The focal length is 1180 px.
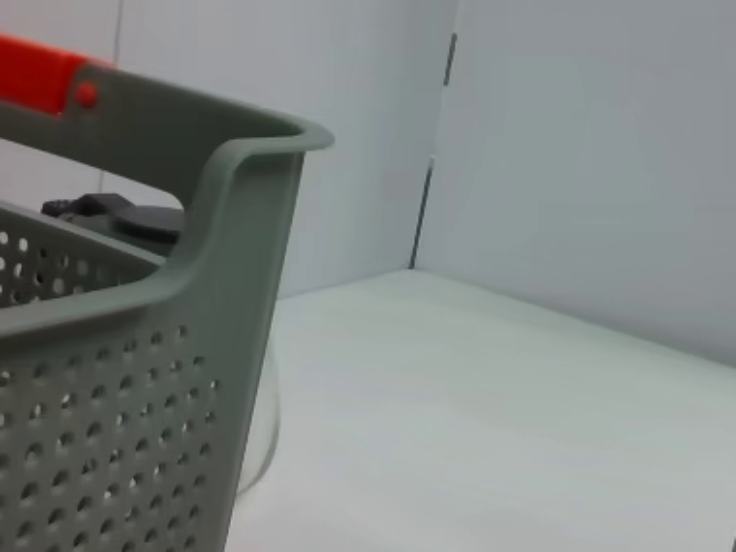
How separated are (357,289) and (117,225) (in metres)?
0.441

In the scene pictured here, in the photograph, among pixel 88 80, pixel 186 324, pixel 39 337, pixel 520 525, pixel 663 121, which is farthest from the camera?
pixel 663 121

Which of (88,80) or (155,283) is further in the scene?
(88,80)

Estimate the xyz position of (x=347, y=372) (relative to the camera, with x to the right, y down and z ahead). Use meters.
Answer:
(-0.013, 0.062, 0.748)

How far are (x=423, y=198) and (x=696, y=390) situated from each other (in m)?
0.307

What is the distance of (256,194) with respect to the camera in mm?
338

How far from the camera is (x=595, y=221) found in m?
0.958

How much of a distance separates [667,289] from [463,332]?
0.183 m

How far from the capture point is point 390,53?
35.89 inches

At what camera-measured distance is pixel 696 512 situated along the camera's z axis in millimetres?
625

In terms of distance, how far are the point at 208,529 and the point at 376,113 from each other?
1.932 ft

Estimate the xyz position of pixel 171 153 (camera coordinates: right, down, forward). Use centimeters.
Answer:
(-6.9, -4.3, 41.9)

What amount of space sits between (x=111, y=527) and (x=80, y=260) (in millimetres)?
148

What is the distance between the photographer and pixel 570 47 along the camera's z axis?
947mm

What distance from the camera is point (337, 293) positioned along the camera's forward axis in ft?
3.035

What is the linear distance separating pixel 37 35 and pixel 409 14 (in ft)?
1.231

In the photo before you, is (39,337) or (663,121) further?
(663,121)

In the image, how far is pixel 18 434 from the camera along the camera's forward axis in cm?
28.1

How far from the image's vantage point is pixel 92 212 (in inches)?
21.25

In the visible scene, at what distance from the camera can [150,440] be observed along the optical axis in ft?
1.075

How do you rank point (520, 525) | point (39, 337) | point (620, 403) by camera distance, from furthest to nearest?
point (620, 403)
point (520, 525)
point (39, 337)

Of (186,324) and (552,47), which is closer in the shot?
(186,324)

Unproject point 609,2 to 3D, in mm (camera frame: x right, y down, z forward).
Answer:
(191, -217, 927)
